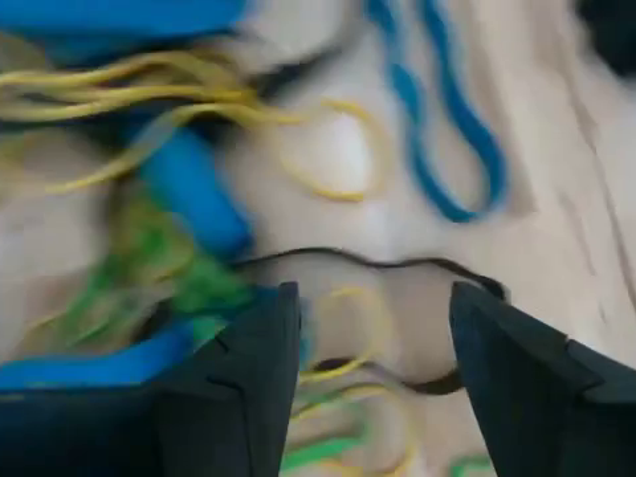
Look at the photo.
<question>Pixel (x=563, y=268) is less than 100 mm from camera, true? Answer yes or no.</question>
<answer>no</answer>
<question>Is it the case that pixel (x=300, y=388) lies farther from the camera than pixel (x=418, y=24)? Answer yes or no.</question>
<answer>no</answer>
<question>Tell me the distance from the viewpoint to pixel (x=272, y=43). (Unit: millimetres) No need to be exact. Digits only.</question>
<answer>190</answer>
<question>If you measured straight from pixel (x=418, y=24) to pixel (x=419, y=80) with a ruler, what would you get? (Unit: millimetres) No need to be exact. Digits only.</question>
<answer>28</answer>
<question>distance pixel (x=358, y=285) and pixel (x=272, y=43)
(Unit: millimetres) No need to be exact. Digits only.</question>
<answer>112</answer>
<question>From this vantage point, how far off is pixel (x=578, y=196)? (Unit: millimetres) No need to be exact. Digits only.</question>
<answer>210</answer>
